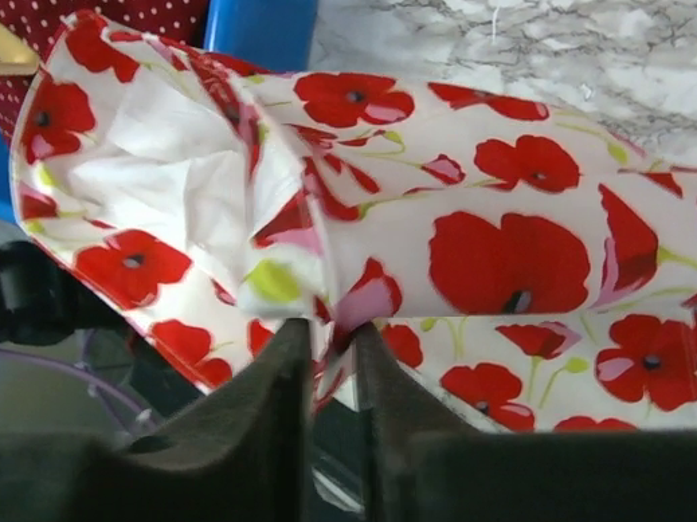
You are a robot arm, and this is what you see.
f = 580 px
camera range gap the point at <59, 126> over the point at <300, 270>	2 inches
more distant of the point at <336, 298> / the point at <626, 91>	The point at <626, 91>
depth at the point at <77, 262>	8 inches
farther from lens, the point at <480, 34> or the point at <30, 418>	The point at <30, 418>
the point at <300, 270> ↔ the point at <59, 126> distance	4 inches
